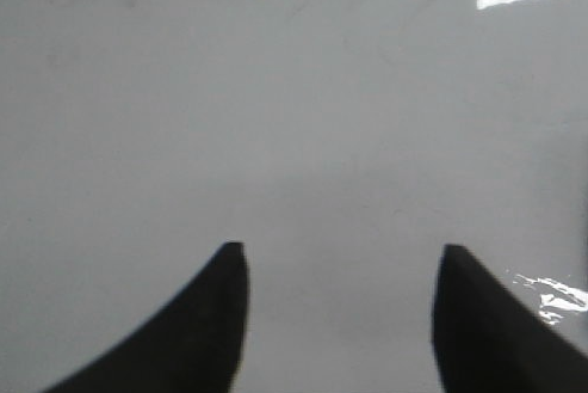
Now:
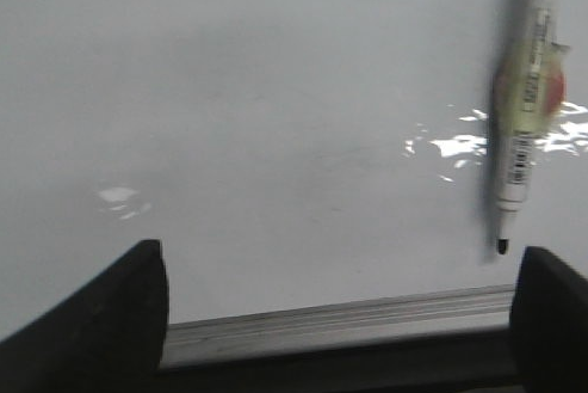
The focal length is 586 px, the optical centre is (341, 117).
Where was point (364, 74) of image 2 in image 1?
[485, 198]
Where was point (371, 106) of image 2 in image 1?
[491, 225]
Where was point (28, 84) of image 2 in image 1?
[230, 196]
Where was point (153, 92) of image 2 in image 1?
[319, 206]
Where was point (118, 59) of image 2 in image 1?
[296, 180]
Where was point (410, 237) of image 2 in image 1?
hidden
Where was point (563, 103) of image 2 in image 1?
out of view
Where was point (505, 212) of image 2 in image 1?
out of view
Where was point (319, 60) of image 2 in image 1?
[448, 185]
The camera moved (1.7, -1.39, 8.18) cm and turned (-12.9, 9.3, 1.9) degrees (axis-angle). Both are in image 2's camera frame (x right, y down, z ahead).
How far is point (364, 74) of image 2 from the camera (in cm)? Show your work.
Match in image 1: (485, 198)
Lens distortion: small
With the camera's turn undone = (485, 198) rotated by (12.9, -9.3, -1.9) degrees = (387, 62)
Shift in x = 387 − 364 = 23 px
Pixels from centre = 387 − 341 = 46 px
Depth = (focal length × move right − pixels from centre × move ahead) / shift = (586 × 1.7 − 46 × 8.18) / 23 = (996.2 − 376.28) / 23 = 619.92 / 23 = 27.0 cm
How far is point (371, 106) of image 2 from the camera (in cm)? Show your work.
Match in image 1: (491, 225)
Lens distortion: small
With the camera's turn undone = (491, 225) rotated by (12.9, -9.3, -1.9) degrees = (392, 87)
Shift in x = 392 − 371 = 21 px
Pixels from centre = 392 − 341 = 51 px
Depth = (focal length × move right − pixels from centre × move ahead) / shift = (586 × 1.7 − 51 × 8.18) / 21 = (996.2 − 417.18) / 21 = 579.02 / 21 = 27.6 cm
